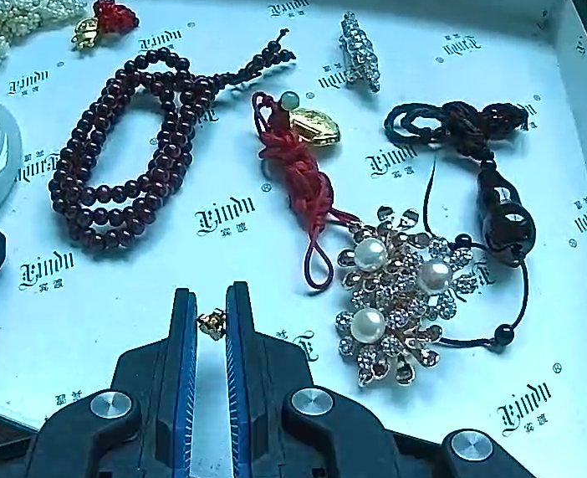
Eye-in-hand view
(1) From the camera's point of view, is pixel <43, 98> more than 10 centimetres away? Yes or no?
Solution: Yes
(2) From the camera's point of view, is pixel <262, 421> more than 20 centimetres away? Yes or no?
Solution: No
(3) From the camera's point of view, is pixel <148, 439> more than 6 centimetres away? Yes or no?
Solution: Yes
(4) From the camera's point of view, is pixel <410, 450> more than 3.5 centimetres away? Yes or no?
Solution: Yes
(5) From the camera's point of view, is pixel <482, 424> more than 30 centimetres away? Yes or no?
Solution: No
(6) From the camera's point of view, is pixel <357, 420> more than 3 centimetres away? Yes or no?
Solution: Yes
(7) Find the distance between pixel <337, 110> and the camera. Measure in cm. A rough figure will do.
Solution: Around 18 centimetres.
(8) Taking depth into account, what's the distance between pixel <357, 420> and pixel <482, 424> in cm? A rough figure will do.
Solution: They're about 7 centimetres apart.
